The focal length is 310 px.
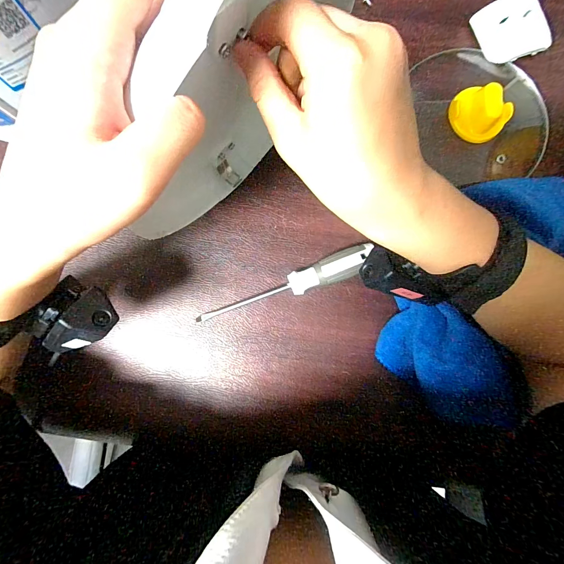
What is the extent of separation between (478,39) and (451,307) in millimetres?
291

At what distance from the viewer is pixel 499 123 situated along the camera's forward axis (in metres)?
0.311

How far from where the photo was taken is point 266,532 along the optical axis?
175mm

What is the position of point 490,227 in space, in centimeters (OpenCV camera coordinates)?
(12.7, -3.4, 19.6)

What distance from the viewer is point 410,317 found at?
299 mm

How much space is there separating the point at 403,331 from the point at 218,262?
19.3 centimetres

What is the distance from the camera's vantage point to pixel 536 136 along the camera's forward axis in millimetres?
342

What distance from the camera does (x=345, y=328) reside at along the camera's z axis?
0.319 m

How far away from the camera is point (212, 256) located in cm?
31.5

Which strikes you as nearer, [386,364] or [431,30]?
[386,364]

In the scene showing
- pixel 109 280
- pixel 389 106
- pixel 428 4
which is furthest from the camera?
pixel 428 4

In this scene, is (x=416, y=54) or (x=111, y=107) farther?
(x=416, y=54)

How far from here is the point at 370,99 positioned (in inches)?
5.38

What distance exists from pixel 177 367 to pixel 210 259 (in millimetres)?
114

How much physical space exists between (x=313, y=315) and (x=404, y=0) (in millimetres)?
359

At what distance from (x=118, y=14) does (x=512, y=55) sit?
1.324 feet

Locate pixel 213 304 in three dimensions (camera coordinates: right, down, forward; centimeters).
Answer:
(-7.2, 2.3, 31.3)

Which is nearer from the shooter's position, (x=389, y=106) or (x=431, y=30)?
(x=389, y=106)

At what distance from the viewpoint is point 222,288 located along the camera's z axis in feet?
1.033

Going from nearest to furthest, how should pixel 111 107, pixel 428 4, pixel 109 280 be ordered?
pixel 111 107, pixel 109 280, pixel 428 4

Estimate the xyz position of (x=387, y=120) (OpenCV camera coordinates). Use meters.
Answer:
(0.049, -0.077, 0.147)

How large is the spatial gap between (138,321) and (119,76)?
24.5cm

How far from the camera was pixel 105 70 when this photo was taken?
4.18 inches
